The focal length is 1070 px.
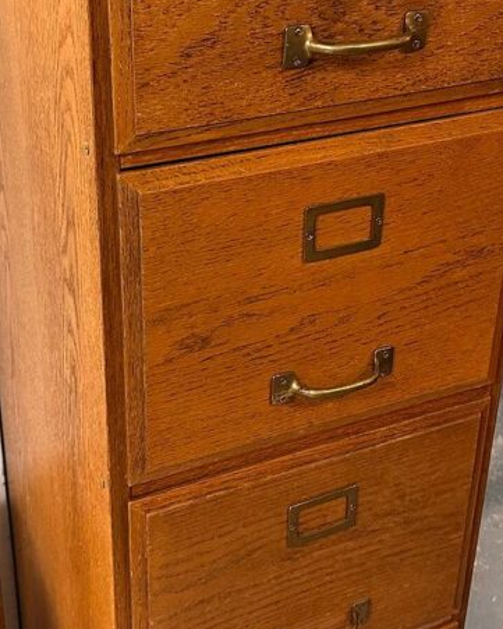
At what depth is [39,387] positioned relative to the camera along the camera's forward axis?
1182 mm

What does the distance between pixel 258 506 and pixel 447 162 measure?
391 millimetres

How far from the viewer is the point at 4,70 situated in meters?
1.04

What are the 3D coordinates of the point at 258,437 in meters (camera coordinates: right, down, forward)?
(0.01, 0.12, 1.04)

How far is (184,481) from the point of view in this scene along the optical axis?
40.7 inches

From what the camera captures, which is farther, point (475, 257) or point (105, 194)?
point (475, 257)

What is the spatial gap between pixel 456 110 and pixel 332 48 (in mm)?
178

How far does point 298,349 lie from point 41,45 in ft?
1.20

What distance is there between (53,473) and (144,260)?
405mm

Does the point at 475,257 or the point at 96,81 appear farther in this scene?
the point at 475,257

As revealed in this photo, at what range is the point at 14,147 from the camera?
1078 millimetres

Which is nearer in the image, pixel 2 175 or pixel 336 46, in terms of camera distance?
pixel 336 46

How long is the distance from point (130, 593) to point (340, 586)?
10.5 inches

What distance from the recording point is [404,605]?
50.7 inches

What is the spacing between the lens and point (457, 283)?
1085 millimetres

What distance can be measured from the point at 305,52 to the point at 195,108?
0.34 ft

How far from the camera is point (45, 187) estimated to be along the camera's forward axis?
99 cm

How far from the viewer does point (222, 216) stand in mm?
909

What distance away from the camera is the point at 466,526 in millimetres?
1279

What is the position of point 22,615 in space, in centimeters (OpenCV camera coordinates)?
(-34, 44, 159)

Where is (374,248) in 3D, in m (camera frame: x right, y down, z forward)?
(0.12, -0.06, 1.01)
